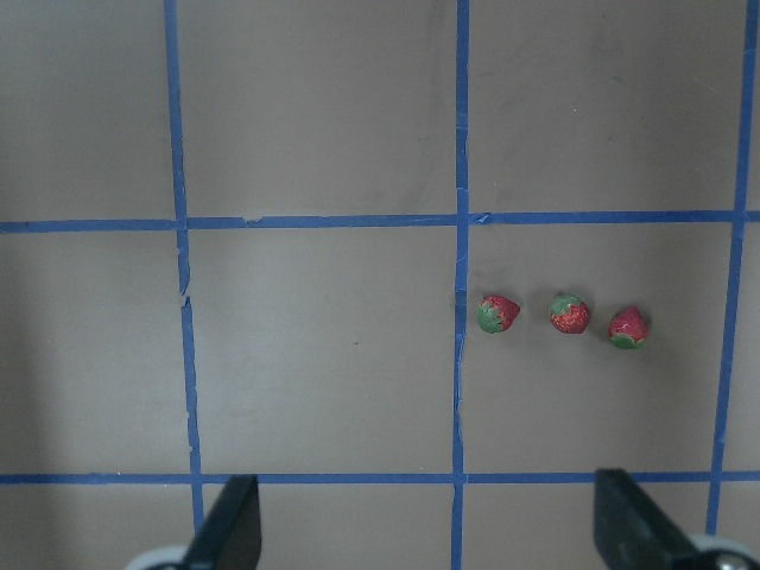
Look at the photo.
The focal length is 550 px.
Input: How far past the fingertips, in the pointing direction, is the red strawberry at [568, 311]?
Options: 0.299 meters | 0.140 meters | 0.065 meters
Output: 0.299 meters
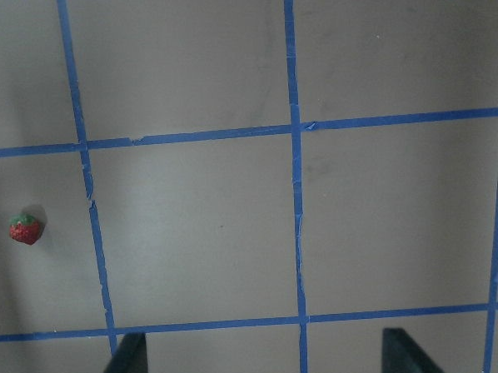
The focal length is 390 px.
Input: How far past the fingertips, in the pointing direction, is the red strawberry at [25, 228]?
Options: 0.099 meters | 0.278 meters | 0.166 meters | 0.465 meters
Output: 0.278 meters
